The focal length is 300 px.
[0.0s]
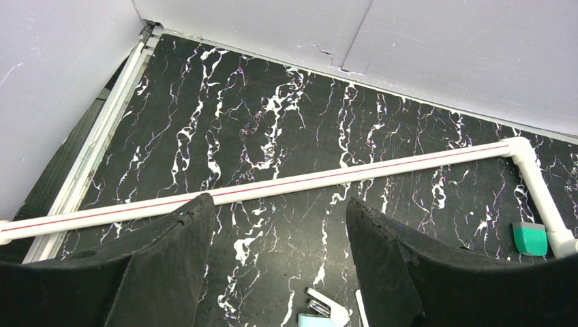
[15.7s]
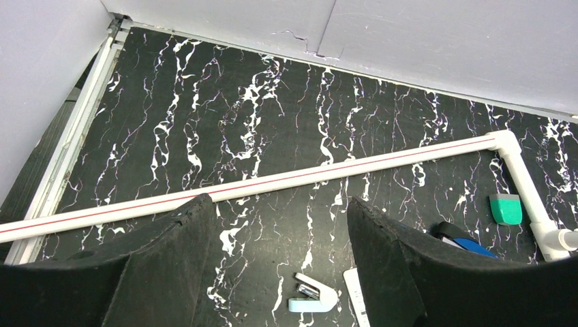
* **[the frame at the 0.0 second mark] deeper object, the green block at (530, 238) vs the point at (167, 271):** the green block at (530, 238)
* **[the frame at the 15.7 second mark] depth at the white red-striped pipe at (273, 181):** 45.9 cm
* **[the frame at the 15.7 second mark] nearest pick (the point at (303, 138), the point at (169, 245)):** the point at (169, 245)
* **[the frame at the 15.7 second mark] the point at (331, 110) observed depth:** 53.7 cm
